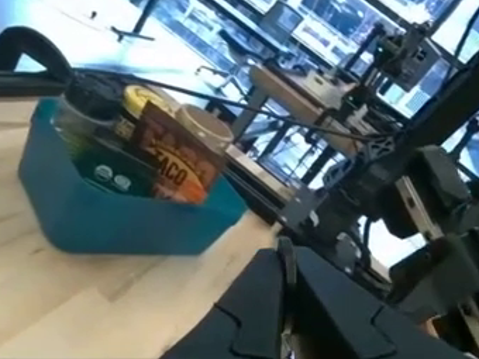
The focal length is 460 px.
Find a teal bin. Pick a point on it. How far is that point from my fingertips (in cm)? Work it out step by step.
Where the fingertips would meet: pixel (289, 271), depth ≈ 11.0 cm
Teal bin: pixel (95, 221), depth ≈ 34.2 cm
Ahead = object depth - fingertip depth = 34.2 - 11.0 = 23.2 cm
Right of the fingertips ≈ -12.4 cm
Down from the fingertips ≈ 0.3 cm
Distance = √(ahead² + right² + down²) = √(23.2² + (-12.4)² + 0.3²) = 26.3 cm
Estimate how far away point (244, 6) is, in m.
4.429
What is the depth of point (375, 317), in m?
0.070
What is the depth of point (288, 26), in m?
4.356
